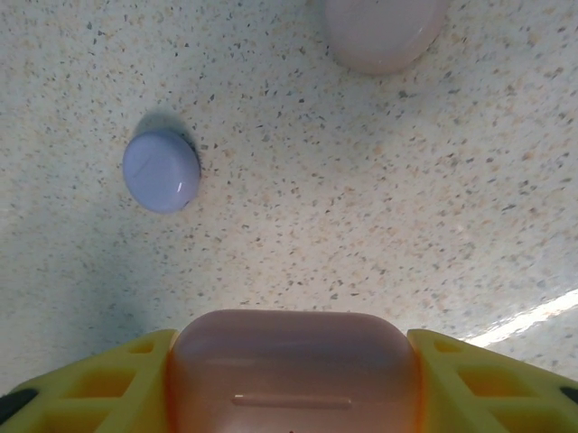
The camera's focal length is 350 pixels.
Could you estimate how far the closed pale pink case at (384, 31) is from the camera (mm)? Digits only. 137
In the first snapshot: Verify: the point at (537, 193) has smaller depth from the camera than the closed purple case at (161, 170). Yes.
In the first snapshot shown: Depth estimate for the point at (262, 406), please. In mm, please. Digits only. 78
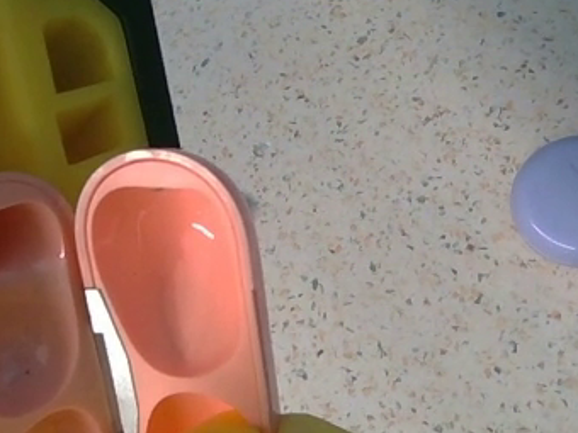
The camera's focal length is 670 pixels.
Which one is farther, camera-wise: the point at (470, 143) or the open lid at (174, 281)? point at (470, 143)
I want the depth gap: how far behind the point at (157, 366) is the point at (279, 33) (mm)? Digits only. 250
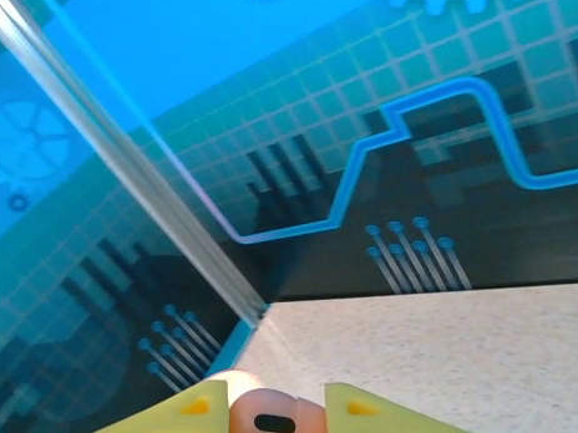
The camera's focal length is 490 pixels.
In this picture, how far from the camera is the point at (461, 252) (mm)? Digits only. 646
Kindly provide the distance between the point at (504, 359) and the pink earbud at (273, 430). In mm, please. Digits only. 556
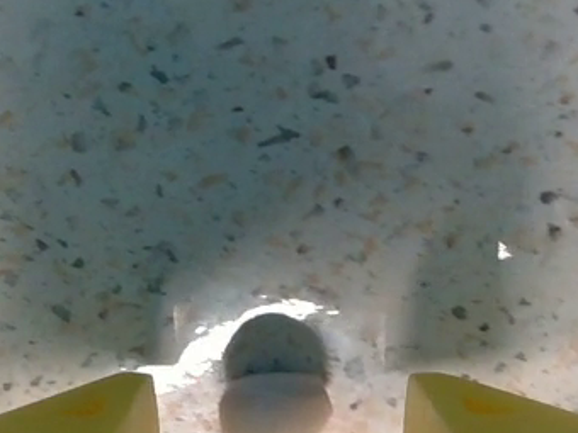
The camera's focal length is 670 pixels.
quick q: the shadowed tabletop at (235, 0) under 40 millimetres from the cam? No.
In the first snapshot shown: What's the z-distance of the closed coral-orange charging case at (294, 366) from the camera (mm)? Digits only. 77
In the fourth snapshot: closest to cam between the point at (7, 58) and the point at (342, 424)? point at (7, 58)
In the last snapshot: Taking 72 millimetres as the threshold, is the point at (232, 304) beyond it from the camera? Yes.
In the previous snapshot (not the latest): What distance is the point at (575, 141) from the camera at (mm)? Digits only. 490
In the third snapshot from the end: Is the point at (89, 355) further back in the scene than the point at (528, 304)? No.
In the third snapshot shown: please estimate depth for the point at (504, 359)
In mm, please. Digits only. 563
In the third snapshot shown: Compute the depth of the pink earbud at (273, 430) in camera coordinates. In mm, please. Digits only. 84
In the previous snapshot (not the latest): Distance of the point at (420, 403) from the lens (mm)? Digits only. 577
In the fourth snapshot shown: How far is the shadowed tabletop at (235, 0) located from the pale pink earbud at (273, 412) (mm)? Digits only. 58
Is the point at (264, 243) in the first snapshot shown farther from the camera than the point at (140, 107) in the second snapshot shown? Yes.
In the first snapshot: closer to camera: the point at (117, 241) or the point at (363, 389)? point at (363, 389)
